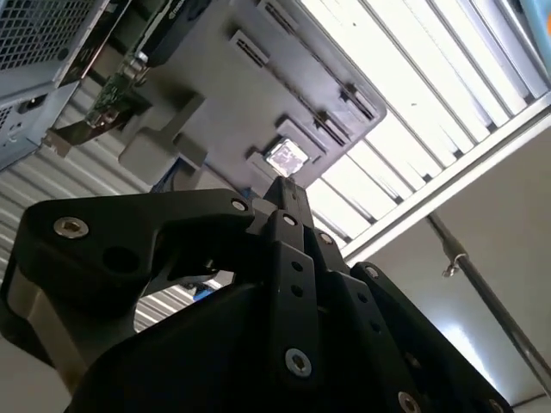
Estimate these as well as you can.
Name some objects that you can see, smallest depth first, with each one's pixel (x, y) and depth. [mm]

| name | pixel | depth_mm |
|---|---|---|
| metal computer case | [40, 40] | 212 |
| green circuit board | [118, 95] | 286 |
| metal rod | [377, 19] | 300 |
| metal rod | [487, 26] | 303 |
| metal rod | [524, 39] | 307 |
| gray plastic tray | [237, 56] | 310 |
| metal rod | [483, 76] | 325 |
| metal rod | [535, 119] | 345 |
| silver computer chip | [286, 157] | 350 |
| metal rod | [387, 189] | 390 |
| metal rod | [362, 212] | 407 |
| metal rod | [330, 225] | 417 |
| metal rod | [154, 313] | 494 |

